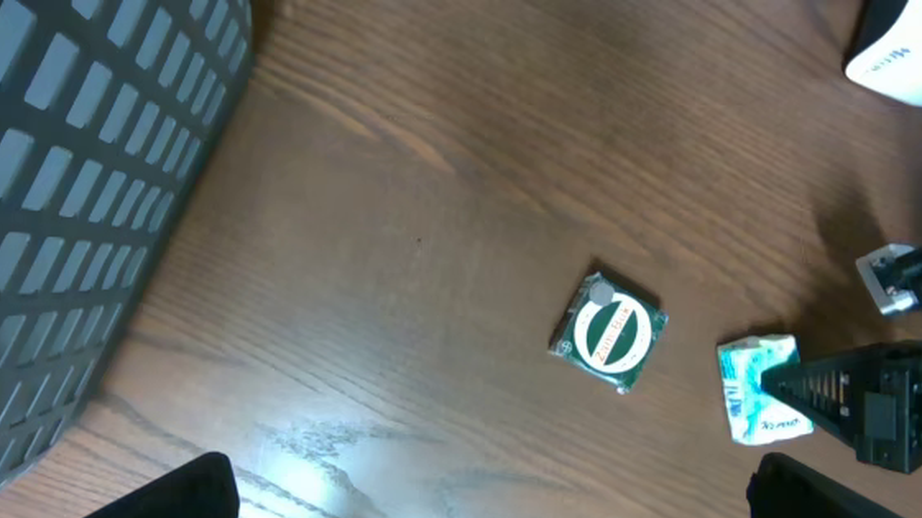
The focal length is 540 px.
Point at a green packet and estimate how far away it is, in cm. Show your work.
Pixel: (607, 334)
Opposite edges: (568, 308), (648, 355)
Size in pixels = √((648 - 568)² + (355 - 308)²) = 93 px
Actual size ≈ 6.6 cm
Depth = focal length × actual size / size in pixels = 540 × 6.6 / 93 = 38.3 cm
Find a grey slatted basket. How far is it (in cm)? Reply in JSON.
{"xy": [102, 81], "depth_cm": 21.0}
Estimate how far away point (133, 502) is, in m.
0.07
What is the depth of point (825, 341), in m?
0.42
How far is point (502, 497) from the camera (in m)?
0.39
